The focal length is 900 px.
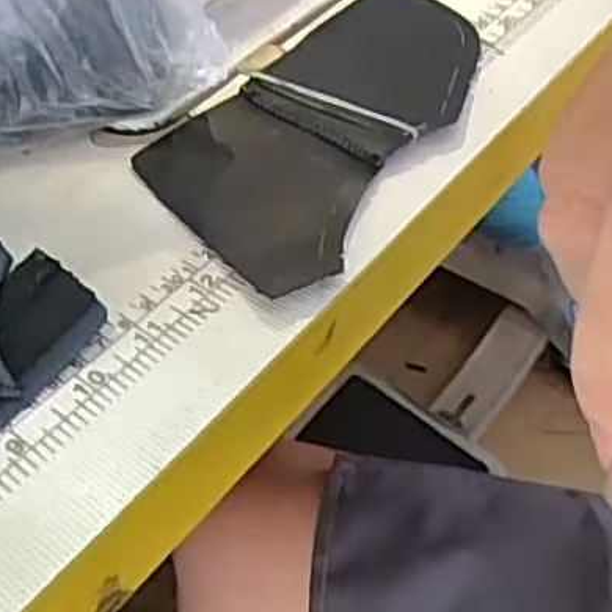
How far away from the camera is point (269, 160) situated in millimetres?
349

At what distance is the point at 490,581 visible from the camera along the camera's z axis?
17.03 inches

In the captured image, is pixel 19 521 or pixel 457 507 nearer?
pixel 19 521

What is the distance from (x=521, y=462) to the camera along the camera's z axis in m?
1.12

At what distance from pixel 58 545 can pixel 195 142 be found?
168mm

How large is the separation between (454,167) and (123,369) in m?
0.15

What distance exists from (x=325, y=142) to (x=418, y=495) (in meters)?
0.21

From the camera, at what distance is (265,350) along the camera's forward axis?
11.48 inches

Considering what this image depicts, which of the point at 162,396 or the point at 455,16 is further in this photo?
the point at 455,16

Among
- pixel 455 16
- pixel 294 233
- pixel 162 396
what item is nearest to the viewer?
pixel 162 396

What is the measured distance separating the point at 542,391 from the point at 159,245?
0.89 meters

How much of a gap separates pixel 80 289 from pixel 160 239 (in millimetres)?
36

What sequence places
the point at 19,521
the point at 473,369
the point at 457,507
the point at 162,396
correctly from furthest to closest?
the point at 473,369 > the point at 457,507 > the point at 162,396 > the point at 19,521

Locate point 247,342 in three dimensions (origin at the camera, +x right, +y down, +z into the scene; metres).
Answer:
(-0.019, 0.012, 0.295)

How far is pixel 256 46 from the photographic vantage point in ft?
1.31

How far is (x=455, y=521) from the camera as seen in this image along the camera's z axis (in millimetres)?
460

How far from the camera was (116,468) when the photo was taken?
0.879 ft

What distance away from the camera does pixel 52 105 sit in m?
0.33

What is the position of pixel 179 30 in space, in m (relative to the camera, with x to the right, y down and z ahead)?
(-0.046, -0.101, 0.325)

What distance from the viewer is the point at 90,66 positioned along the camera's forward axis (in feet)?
1.06

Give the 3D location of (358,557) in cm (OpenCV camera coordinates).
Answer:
(2.6, 12.4, 45.6)

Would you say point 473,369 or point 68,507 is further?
point 473,369

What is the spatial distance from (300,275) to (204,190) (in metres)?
0.06
